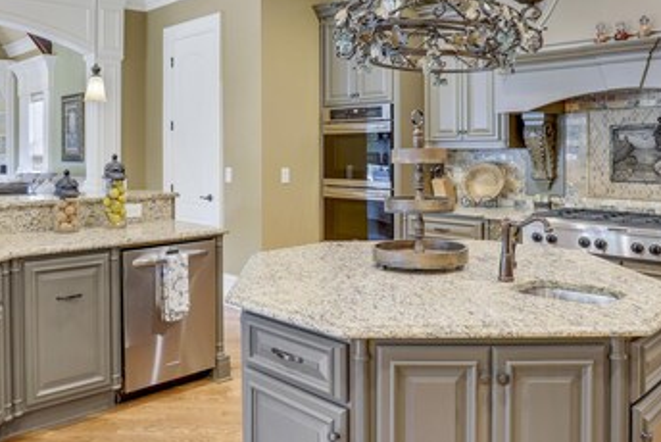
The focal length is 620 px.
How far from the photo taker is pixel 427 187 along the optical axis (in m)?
5.14

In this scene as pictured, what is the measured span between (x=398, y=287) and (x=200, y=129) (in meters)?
3.76

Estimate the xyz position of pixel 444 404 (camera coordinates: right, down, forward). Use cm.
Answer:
(31, 51, 184)

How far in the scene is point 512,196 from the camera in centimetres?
494

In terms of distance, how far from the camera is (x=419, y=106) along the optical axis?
5.03m

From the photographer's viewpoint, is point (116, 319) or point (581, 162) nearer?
point (116, 319)

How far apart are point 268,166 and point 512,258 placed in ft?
9.85

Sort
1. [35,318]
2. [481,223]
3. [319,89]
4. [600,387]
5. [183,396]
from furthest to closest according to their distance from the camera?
1. [319,89]
2. [481,223]
3. [183,396]
4. [35,318]
5. [600,387]

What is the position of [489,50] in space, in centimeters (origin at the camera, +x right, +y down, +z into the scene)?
(55, -60, 221)

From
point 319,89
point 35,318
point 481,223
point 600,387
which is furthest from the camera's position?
point 319,89

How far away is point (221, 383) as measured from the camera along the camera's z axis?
381 cm

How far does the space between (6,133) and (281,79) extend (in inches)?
282

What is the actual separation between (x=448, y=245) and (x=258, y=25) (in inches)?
118

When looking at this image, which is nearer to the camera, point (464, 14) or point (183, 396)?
point (464, 14)

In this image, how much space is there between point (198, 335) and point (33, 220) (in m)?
1.18

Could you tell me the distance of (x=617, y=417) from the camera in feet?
6.08

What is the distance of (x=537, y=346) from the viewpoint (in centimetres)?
182

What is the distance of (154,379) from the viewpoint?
352 cm

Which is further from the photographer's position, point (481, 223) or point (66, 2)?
point (66, 2)

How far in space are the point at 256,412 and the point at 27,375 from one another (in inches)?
59.8

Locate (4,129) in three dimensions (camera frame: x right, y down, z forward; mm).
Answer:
(-5588, -1555, 10078)

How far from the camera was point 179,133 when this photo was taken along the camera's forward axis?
5.77m

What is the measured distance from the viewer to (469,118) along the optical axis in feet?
15.7
